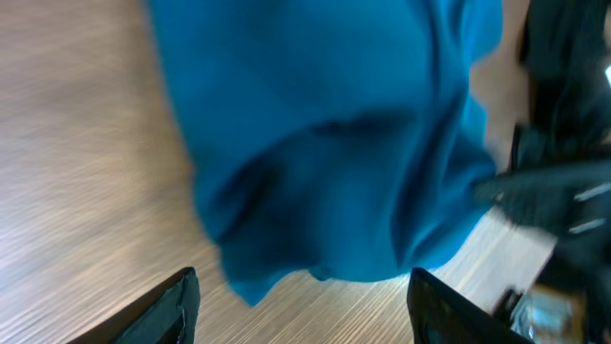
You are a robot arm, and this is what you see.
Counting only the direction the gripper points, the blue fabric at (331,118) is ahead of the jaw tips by 0.14 metres.
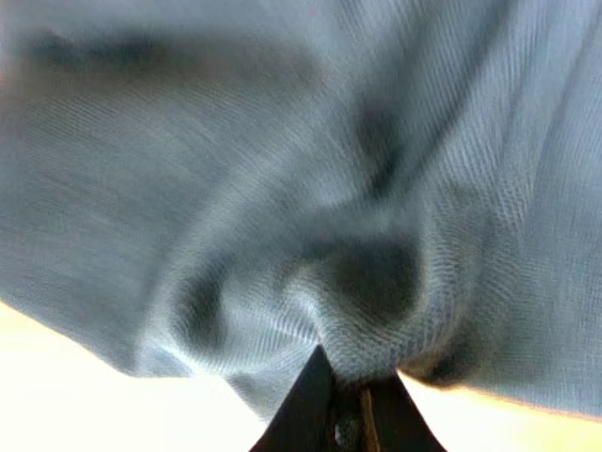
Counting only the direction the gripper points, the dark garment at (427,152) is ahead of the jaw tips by 0.05 metres.
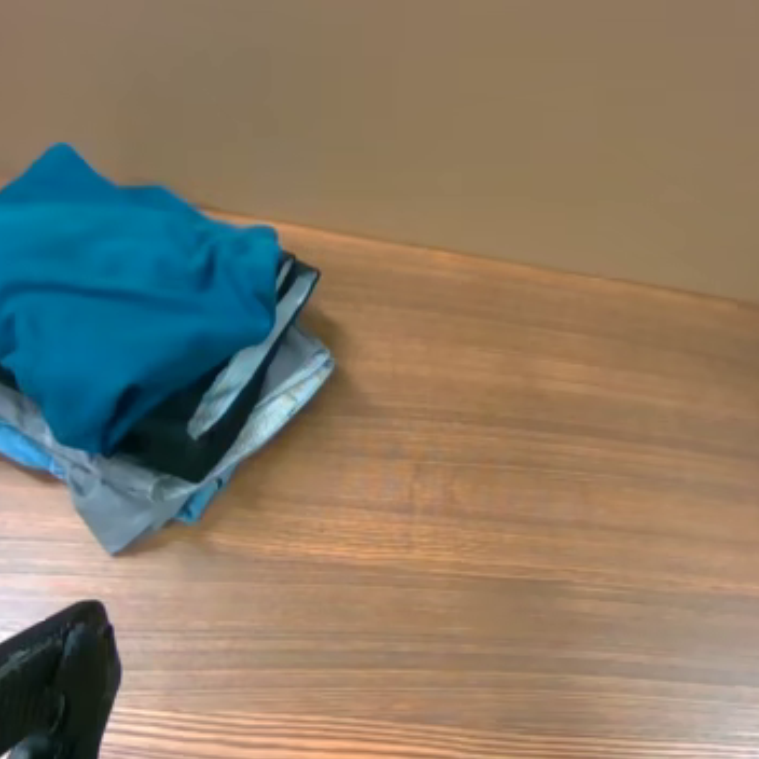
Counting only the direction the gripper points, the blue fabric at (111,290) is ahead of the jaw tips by 0.36 metres.
